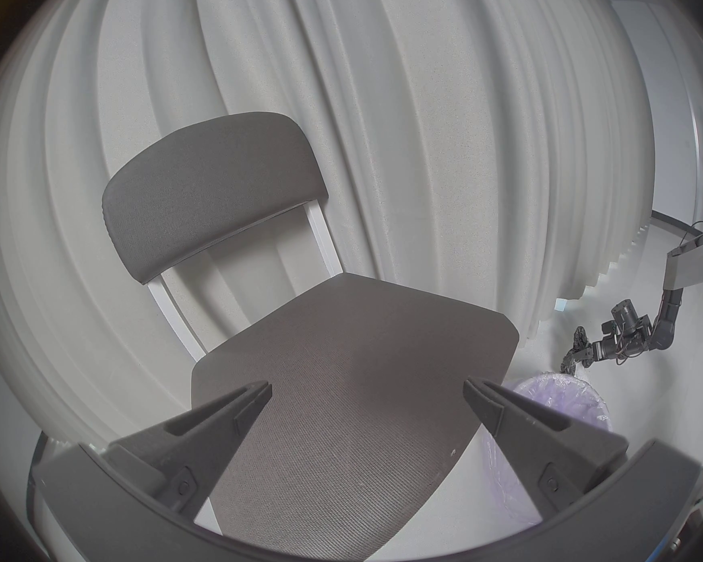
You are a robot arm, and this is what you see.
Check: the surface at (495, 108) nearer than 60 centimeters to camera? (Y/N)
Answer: Y
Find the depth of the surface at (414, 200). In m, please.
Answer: Looks like 0.348 meters.
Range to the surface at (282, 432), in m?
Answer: It's about 0.171 meters away.
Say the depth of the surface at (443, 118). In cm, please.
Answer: Somewhere near 29.8 centimeters.
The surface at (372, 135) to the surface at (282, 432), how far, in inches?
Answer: Roughly 15.1 inches.
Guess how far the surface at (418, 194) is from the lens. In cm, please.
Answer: Maybe 35.6 centimeters.
